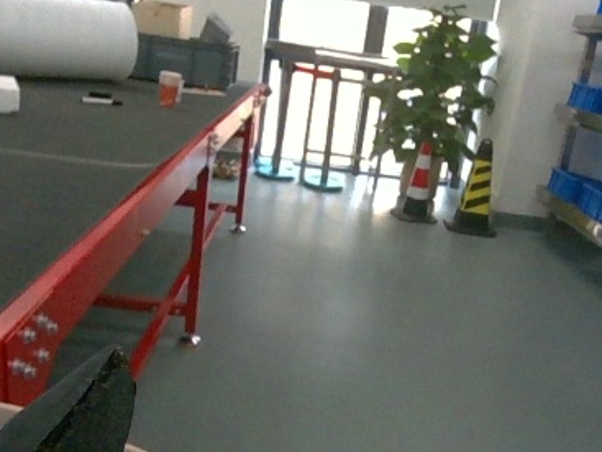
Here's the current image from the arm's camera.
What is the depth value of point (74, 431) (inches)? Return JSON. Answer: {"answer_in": 3.2}
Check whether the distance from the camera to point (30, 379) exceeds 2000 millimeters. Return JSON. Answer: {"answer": false}
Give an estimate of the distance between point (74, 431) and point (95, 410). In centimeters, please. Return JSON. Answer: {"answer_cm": 0.5}
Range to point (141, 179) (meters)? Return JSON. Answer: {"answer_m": 1.464}
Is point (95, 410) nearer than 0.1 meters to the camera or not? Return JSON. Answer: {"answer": true}
